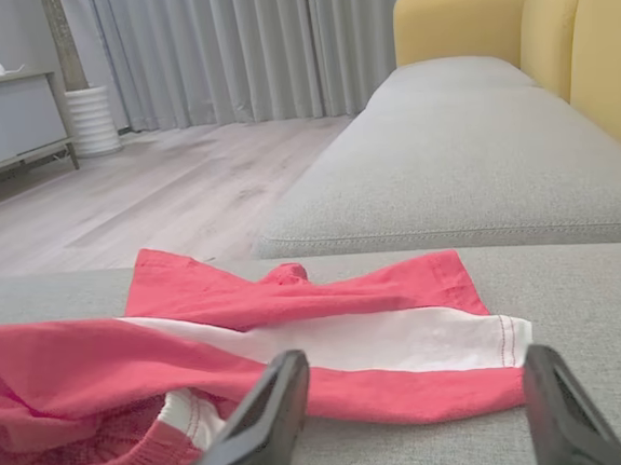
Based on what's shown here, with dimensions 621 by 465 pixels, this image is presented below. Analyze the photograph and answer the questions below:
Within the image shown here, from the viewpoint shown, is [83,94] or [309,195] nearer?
[309,195]

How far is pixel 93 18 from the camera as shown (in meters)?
4.034

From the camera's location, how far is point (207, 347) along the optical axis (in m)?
0.258

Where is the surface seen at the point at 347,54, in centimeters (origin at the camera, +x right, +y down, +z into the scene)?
(25.8, -115.8, 374.6)

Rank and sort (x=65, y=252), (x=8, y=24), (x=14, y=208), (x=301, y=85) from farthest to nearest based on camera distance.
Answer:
(x=301, y=85) → (x=8, y=24) → (x=14, y=208) → (x=65, y=252)

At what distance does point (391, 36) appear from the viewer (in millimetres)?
3640

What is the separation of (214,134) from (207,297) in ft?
11.339

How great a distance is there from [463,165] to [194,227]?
1.328m

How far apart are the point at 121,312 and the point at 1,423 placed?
0.193 metres

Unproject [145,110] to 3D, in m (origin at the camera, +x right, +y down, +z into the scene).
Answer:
(-1.144, -0.840, 4.229)

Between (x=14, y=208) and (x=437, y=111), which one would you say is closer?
(x=437, y=111)

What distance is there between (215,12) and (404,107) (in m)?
2.926

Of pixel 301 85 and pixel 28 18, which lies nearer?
pixel 28 18

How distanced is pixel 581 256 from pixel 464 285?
0.447 feet

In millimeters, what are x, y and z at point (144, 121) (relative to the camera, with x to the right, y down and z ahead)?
(-1162, -770, 4254)

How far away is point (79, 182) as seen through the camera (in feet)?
9.348

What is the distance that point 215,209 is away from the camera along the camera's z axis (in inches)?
81.85

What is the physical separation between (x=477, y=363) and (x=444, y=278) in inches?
3.21

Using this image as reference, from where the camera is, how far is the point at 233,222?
6.200ft

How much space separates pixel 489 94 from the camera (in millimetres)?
1332

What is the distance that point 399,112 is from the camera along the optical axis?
121.6cm

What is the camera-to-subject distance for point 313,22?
3730 mm

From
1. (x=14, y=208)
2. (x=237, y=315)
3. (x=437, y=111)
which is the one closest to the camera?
(x=237, y=315)
